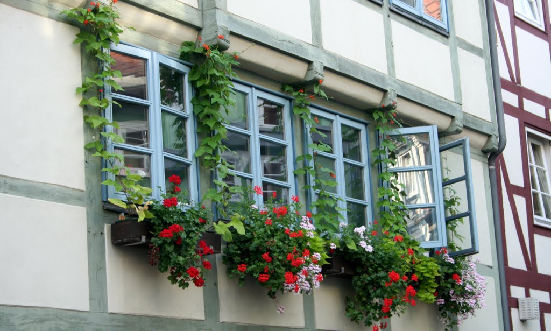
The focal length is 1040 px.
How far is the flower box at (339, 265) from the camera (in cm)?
895.3
